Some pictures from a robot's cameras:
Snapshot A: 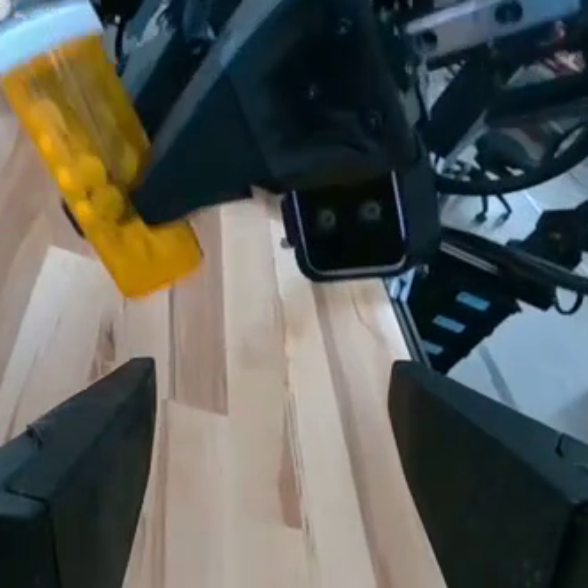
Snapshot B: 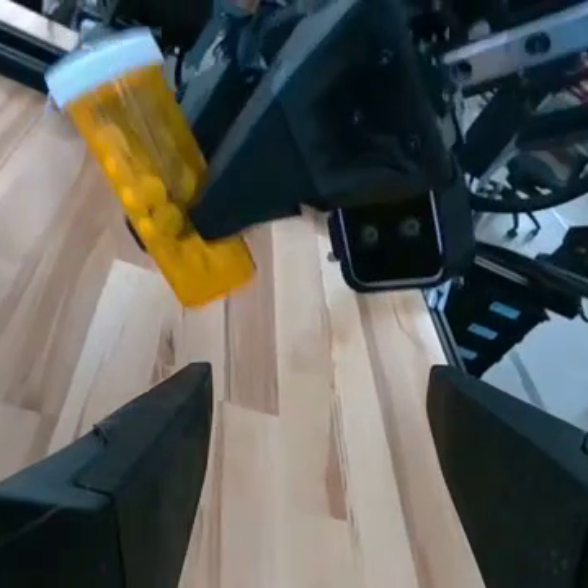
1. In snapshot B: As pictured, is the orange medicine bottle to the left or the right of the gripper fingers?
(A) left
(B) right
(A) left
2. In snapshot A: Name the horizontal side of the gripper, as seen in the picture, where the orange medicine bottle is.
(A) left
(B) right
(A) left
